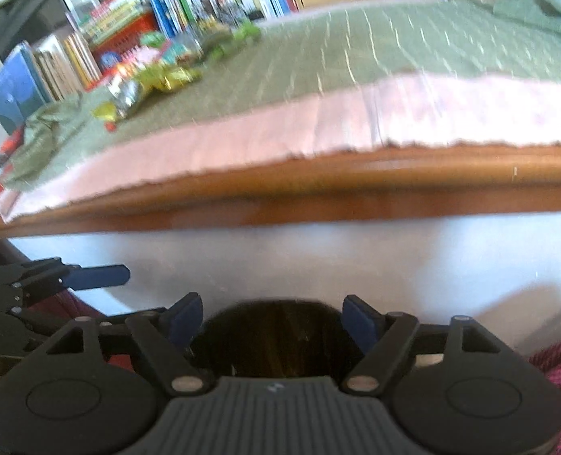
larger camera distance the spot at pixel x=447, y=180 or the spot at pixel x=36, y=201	spot at pixel x=36, y=201
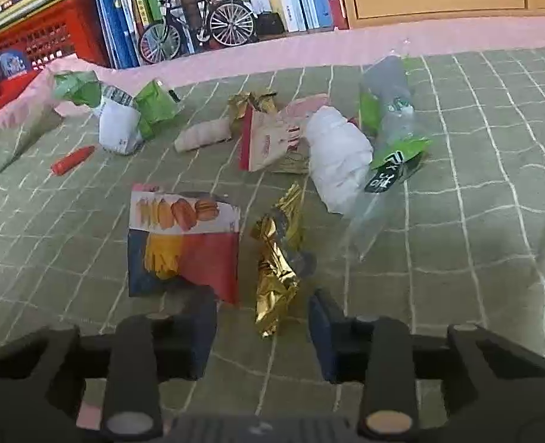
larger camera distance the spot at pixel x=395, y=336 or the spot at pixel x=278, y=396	spot at pixel x=278, y=396
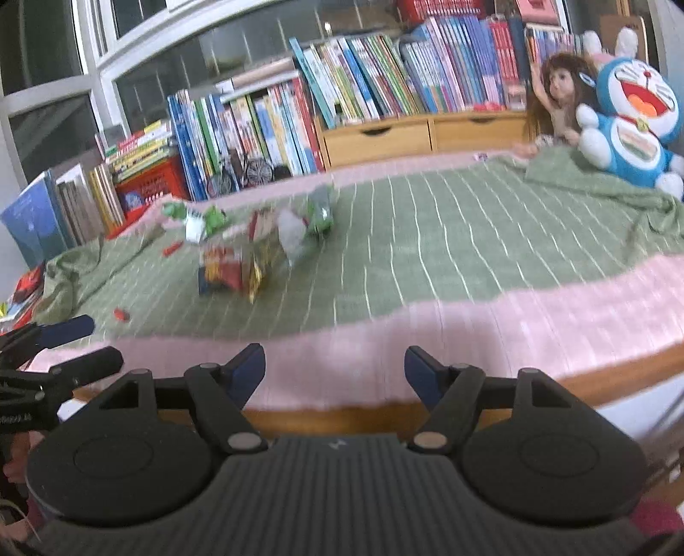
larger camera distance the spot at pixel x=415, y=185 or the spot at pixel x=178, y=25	spot at pixel x=178, y=25
